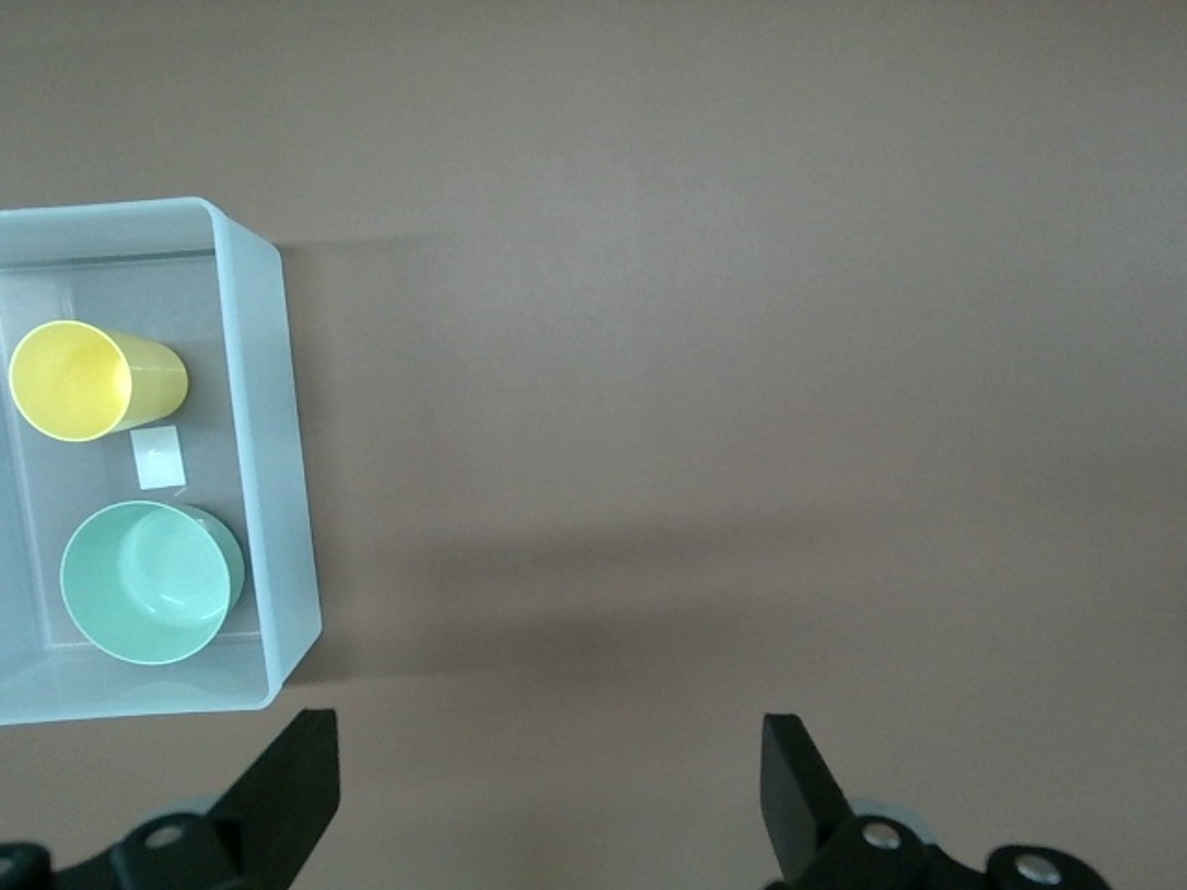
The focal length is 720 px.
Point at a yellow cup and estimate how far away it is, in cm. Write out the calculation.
Location: (84, 381)
Edges: (99, 329), (99, 436)
Size in pixels = 436 − 329 = 107 px
Real size ≈ 7.3 cm
Distance from the camera = focal length × real size / size in pixels = 720 × 7.3 / 107 = 49.1 cm
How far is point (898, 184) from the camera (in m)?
0.519
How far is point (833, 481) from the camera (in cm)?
54.4
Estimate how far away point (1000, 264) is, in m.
0.525
